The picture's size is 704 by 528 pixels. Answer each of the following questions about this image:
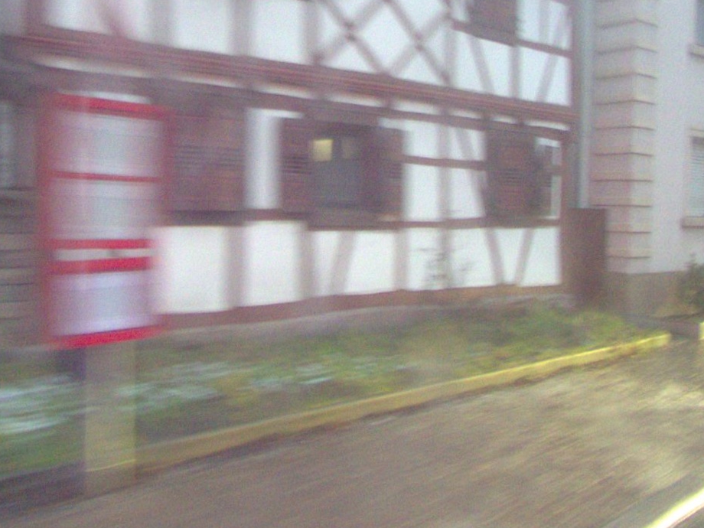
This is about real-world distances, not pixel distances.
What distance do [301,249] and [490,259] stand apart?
312 centimetres

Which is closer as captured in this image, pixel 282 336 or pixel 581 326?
pixel 282 336

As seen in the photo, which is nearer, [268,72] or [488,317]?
[268,72]

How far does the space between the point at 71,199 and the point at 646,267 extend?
1044cm

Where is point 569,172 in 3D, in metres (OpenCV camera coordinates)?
(3.34, -1.39, 12.63)

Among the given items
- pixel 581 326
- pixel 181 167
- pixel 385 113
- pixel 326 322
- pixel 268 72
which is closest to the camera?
pixel 181 167

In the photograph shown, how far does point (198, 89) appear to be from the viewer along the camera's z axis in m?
6.84

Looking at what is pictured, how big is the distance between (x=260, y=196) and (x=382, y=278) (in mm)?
1860

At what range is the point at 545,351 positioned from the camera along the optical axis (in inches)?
319

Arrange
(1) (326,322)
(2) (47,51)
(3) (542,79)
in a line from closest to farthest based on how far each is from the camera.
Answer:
(2) (47,51) → (1) (326,322) → (3) (542,79)

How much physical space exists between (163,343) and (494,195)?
5.11 metres

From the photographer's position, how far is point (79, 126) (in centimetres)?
363

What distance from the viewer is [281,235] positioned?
25.0 feet

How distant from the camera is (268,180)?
24.7ft

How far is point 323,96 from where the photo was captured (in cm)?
794

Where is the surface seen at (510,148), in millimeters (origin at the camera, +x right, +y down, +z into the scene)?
(1936, -1415, 9986)

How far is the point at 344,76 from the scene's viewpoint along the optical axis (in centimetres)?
801

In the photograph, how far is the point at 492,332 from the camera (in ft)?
28.8

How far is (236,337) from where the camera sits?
6861 millimetres

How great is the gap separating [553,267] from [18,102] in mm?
7735

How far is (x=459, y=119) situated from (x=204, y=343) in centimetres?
454

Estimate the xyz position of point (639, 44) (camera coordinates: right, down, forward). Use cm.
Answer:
(412, -309, 1188)

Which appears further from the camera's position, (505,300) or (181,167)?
(505,300)
